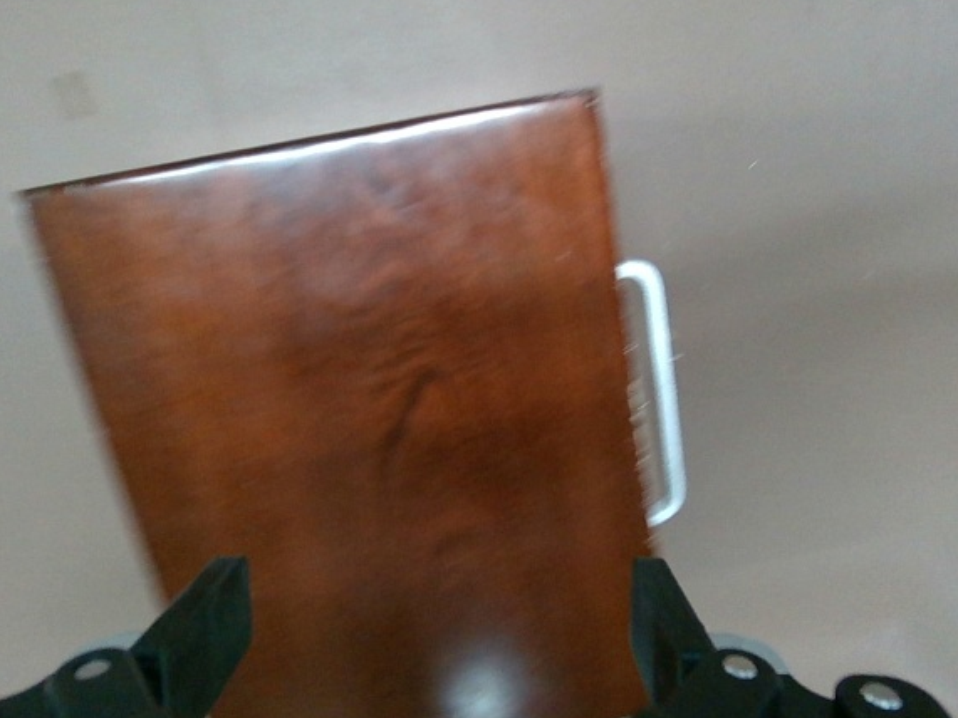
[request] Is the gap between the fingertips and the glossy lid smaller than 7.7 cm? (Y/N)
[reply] N.
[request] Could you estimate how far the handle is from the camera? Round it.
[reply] 55 cm.
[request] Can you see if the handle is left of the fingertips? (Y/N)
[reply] N.
